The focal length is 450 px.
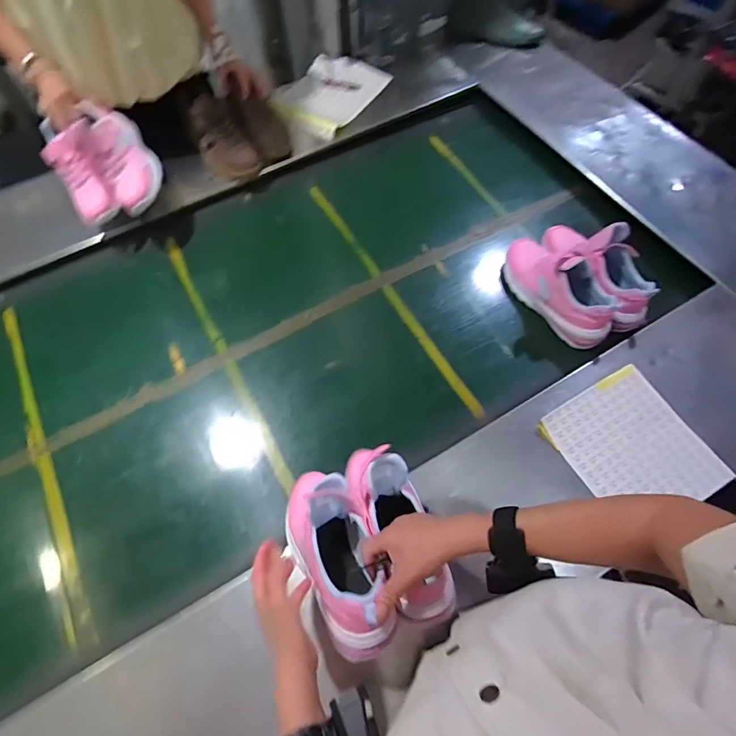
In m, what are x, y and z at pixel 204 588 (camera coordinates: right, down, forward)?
(-0.250, 0.338, 0.691)

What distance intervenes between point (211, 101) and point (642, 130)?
94.3 centimetres

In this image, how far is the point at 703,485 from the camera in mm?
678

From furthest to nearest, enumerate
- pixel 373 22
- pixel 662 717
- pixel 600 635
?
pixel 373 22 > pixel 600 635 > pixel 662 717

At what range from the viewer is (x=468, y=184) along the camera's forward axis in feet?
3.340

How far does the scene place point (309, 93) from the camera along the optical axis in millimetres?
1134

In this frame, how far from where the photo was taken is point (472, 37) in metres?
1.188

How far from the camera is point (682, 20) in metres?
1.617

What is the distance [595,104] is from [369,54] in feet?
1.811

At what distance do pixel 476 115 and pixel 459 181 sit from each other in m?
0.160

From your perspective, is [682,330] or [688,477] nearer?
[688,477]

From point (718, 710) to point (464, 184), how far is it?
1.002m

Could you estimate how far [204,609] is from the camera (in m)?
0.685

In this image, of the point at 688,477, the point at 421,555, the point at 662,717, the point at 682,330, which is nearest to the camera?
the point at 662,717

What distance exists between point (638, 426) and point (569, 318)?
0.708ft

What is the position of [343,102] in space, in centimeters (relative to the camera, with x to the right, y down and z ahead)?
(-5.8, -64.1, 108.6)

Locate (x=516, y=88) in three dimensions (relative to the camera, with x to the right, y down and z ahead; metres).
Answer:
(0.377, -0.709, 1.140)

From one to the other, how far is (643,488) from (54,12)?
125.6 cm

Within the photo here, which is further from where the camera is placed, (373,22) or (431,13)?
(431,13)

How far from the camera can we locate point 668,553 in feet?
1.139

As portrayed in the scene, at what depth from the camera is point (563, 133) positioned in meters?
1.024

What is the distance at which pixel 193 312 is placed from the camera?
882 millimetres

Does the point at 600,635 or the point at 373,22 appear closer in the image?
the point at 600,635
